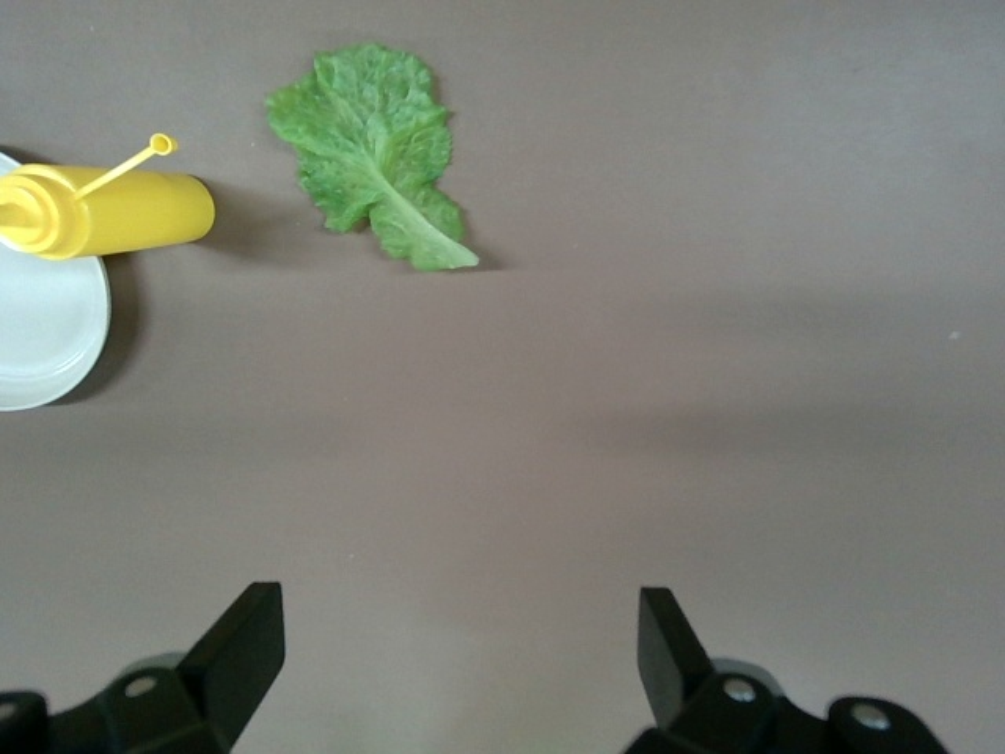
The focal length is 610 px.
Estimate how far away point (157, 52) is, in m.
0.410
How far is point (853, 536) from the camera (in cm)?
50.3
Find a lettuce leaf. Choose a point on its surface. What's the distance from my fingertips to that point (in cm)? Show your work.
Where the fingertips would meet: pixel (466, 600), depth: about 16.4 cm
Lettuce leaf: pixel (372, 150), depth: about 40.8 cm
Forward = object depth - fingertip depth = 40.8 - 16.4 = 24.4 cm
Right of the fingertips: about -7.9 cm
Down from the fingertips: about -21.4 cm
Total distance = sqrt(forward^2 + right^2 + down^2) = sqrt(24.4^2 + (-7.9)^2 + (-21.4)^2) = 33.4 cm
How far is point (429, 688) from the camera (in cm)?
56.5
